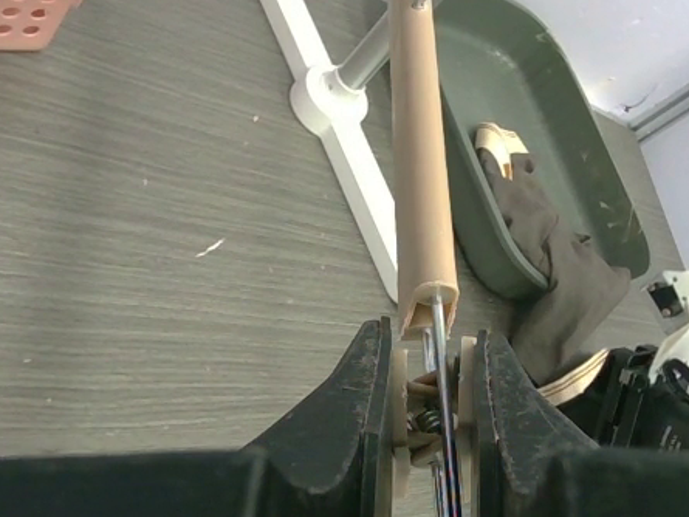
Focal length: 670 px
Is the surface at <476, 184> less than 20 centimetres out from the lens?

no

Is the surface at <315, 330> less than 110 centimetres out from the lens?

yes

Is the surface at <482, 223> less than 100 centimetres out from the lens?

yes

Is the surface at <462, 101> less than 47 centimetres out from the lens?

no

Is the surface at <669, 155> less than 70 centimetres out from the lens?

no

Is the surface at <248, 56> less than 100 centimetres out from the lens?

yes

